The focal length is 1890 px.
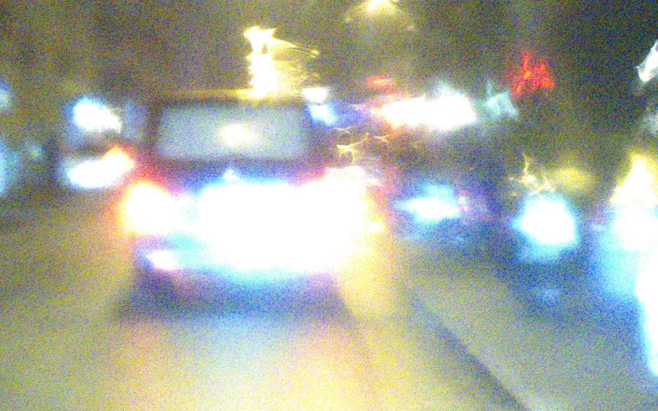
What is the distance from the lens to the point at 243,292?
16835 mm

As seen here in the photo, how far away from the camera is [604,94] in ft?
152

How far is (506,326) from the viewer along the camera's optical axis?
1554 cm

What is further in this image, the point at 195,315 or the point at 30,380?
the point at 195,315

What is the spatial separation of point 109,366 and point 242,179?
4.19 m

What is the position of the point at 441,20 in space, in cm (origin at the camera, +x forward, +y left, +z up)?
(7307, -436, 712)

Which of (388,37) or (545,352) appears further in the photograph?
(388,37)

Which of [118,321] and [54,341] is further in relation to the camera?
[118,321]

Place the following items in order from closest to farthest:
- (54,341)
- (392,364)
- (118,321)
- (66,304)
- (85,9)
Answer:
(392,364), (54,341), (118,321), (66,304), (85,9)

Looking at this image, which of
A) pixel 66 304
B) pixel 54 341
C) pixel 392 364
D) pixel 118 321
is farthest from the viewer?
pixel 66 304

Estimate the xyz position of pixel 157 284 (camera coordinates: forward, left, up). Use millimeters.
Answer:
(16728, 1519, -693)

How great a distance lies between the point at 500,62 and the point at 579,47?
25.9m

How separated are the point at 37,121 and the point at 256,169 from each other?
46.9m

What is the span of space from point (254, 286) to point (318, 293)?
57 centimetres

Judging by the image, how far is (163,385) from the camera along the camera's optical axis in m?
11.7

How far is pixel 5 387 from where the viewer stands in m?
11.7

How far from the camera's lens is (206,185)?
661 inches

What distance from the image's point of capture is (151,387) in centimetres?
1194

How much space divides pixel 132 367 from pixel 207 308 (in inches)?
163

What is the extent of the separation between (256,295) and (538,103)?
50.6 meters

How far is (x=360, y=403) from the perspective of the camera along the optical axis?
11.0 m

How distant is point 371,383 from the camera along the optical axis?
462 inches

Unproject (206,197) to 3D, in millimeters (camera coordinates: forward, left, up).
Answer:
(16751, 1082, 66)
